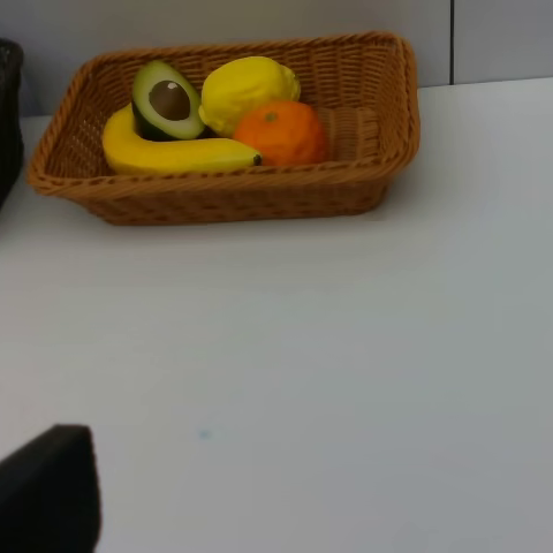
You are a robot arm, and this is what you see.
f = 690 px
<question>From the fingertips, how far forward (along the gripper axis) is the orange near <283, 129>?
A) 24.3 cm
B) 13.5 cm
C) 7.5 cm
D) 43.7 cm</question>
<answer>D</answer>
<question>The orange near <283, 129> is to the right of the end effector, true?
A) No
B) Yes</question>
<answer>A</answer>
